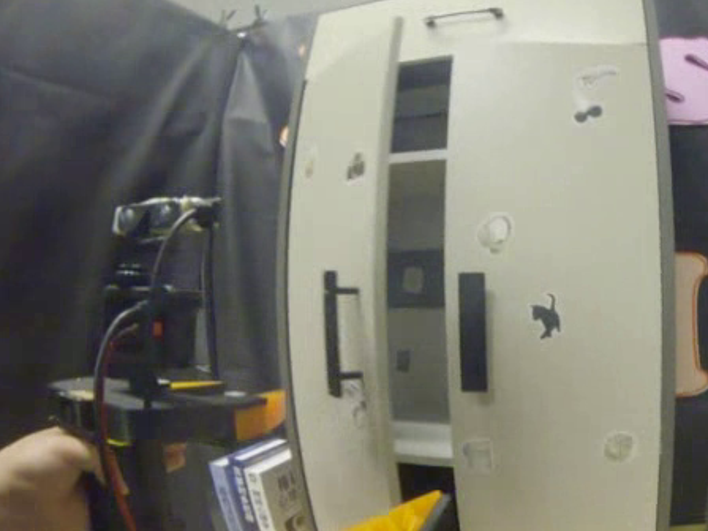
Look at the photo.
Q1. I'm trying to figure out if the surface at <245, 267> or the surface at <558, 261> is closer to the camera. Which? Format: JSON
A1. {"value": "surface at <558, 261>"}

Q2. What distance separates the cabinet located at <479, 291> from the camera (cm)? Format: JSON
A2. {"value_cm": 60.0}

Q3. What's nearer the camera in this picture, the surface at <406, 372> or the surface at <550, 340>? Format: JSON
A3. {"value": "surface at <550, 340>"}

Q4. Is the surface at <675, 152> further away from the camera than the surface at <433, 455>? Format: JSON
A4. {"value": true}

